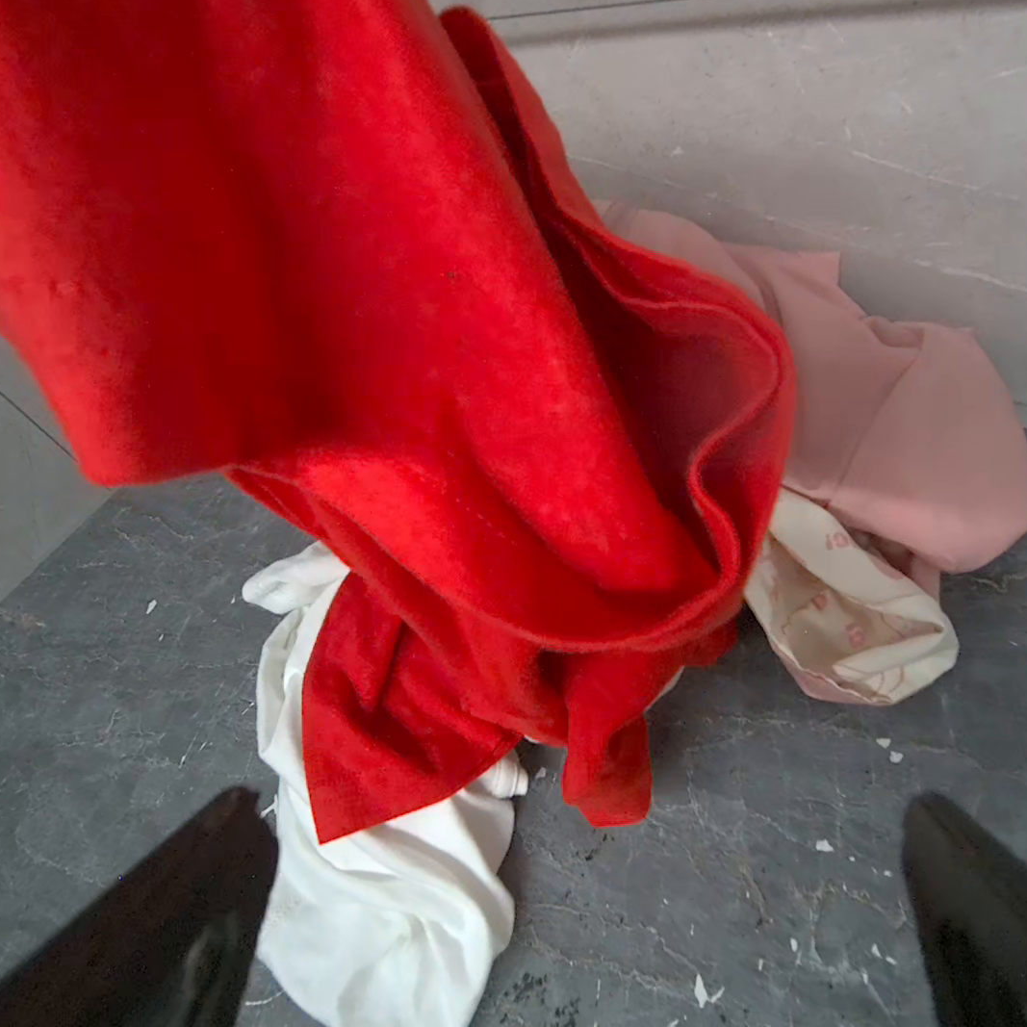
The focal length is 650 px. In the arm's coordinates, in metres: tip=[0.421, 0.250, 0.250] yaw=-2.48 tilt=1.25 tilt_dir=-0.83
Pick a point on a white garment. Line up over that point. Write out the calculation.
White garment: at (380, 903)
Where the gripper would land: (704, 1014)
Gap right in the image ≈ -0.142 m
Gap up in the image ≈ 0.039 m
Image right, in the arm's axes = (cos(yaw), sin(yaw)) = (cos(-2.48), sin(-2.48)) = (-0.789, -0.614)
Image up, in the arm's axes = (-sin(yaw), cos(yaw)) = (0.614, -0.789)
Move = gap right × image right + gap up × image up = -0.142 × (-0.789, -0.614) + 0.039 × (0.614, -0.789) = (0.136, 0.056) m
New position = tip + move = (0.421, 0.250) + (0.136, 0.056) = (0.557, 0.306) m
Distance to move = √(0.136² + 0.056²) = 0.147 m
Lined up before moving (within 0.02 m)? 0.147 ≥ 0.02, so no
